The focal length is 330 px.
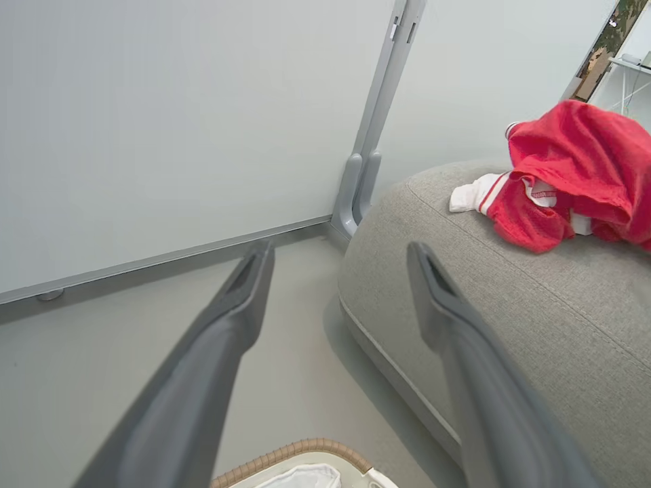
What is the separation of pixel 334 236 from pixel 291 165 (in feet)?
0.925

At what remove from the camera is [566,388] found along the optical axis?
0.299 m

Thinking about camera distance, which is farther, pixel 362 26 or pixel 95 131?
pixel 362 26

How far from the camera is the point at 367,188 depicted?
2.655 feet

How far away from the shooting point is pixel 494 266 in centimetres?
35.2

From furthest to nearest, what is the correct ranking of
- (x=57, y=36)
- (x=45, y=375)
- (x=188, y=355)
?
(x=45, y=375), (x=57, y=36), (x=188, y=355)

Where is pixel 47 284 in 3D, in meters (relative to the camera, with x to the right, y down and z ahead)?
(-0.416, 0.061, 0.489)

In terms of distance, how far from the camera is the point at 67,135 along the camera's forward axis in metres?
0.390

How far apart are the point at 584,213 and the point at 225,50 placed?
475 mm

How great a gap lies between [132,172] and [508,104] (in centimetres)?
105.2

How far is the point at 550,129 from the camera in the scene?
13.55 inches

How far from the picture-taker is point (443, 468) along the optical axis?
48.7 cm

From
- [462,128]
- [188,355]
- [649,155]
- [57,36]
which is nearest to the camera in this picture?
[188,355]

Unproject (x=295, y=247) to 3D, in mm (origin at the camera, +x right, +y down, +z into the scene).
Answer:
(-71, 7, 805)

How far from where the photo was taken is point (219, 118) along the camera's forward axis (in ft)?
1.615

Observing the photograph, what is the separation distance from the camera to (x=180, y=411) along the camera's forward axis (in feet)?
0.192

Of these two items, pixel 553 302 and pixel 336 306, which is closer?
pixel 553 302

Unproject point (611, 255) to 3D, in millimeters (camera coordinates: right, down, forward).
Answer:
(314, 13, 347)

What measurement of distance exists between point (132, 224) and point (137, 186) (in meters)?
0.069

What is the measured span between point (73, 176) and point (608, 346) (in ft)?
2.051

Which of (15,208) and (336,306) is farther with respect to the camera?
(336,306)

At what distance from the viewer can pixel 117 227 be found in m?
0.503

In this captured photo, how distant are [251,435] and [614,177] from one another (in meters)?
0.532
